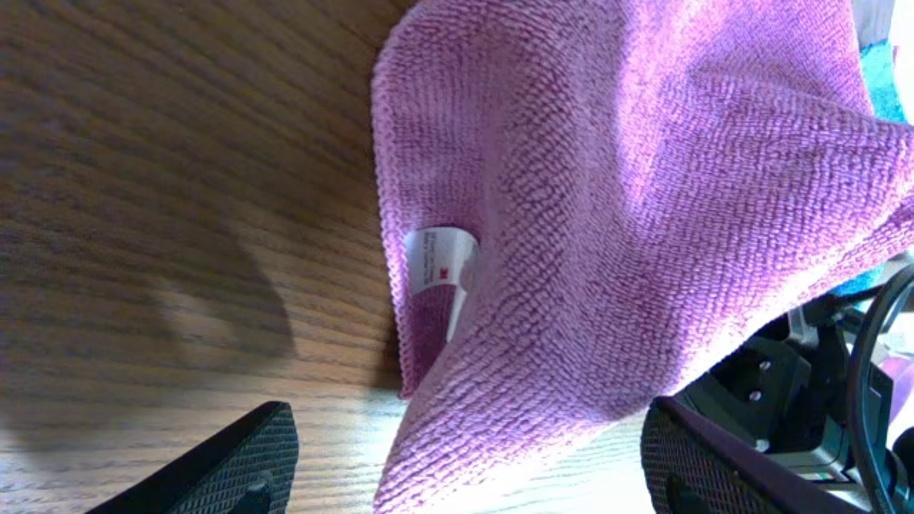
**What's the z-distance of the cloth @ (x=654, y=152) from the camera?
A: 18.8 centimetres B: 29.7 centimetres C: 47.1 centimetres D: 11.8 centimetres**
D

**Could you work out how far sideways the hand has to go to line up with the cloth @ (x=654, y=152)?
A: right 5.0 centimetres B: left 5.0 centimetres**
A

**As the gripper's camera sees it, which way, up or down, to aim at the cloth @ (x=654, y=152)?
A: up B: down**
A

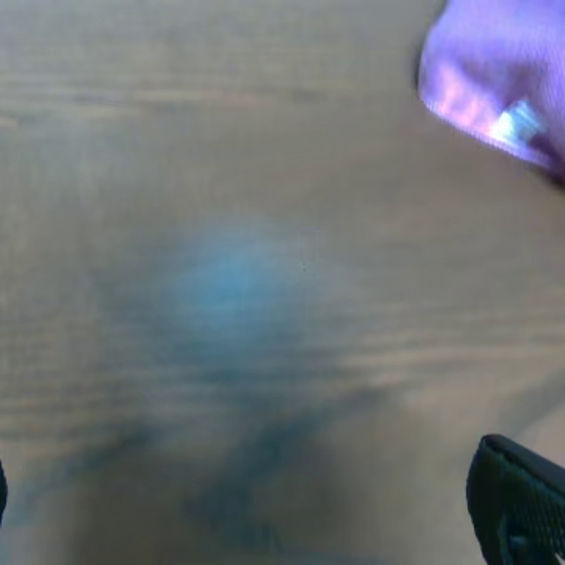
**What's the z-distance of the cloth @ (x=562, y=77) from the camera?
A: 35.0 centimetres B: 24.7 centimetres C: 49.7 centimetres**
B

**Could you work out how far sideways the hand has to go to line up with the cloth @ (x=562, y=77)?
A: right 16.5 centimetres B: left 16.5 centimetres**
A

**As the gripper's camera sees it, which way, up or down, to aim at the cloth @ (x=562, y=77)?
A: up B: down**
A

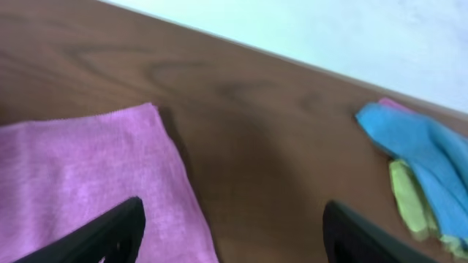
**What's the z-distance of the cloth @ (x=82, y=163) from the camera?
A: 38.8 centimetres B: 62.2 centimetres C: 24.1 centimetres**
C

**Could you work out how far sideways the hand has to go to line up with the cloth @ (x=82, y=163)?
A: left 15.4 centimetres B: right 15.4 centimetres**
A

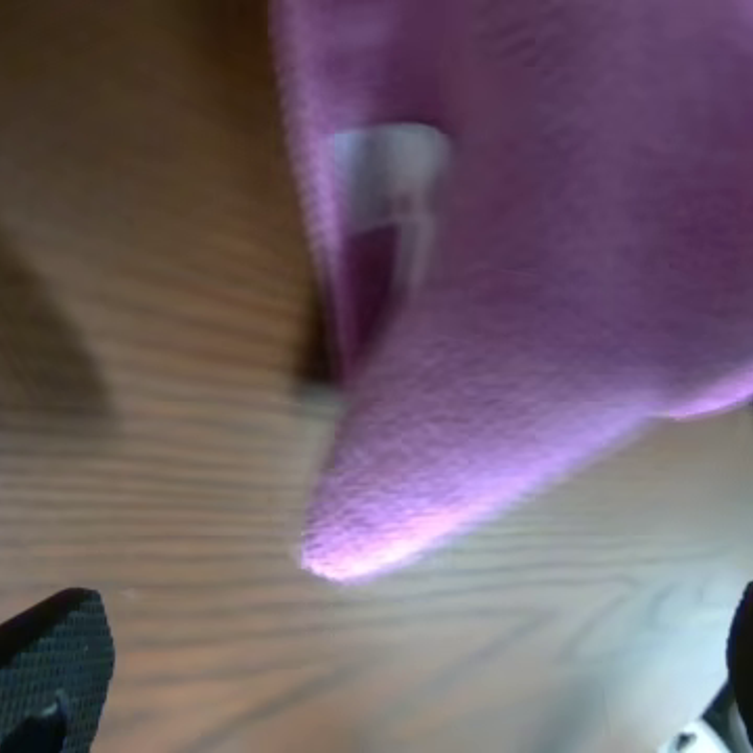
**What's the z-distance of the cloth @ (x=747, y=170) from the camera?
A: 6.1 centimetres B: 9.1 centimetres C: 13.6 centimetres**
B

**Could you work out how far sideways the hand has to go to line up with the cloth @ (x=747, y=170)?
A: left 4.7 centimetres B: right 4.7 centimetres**
B

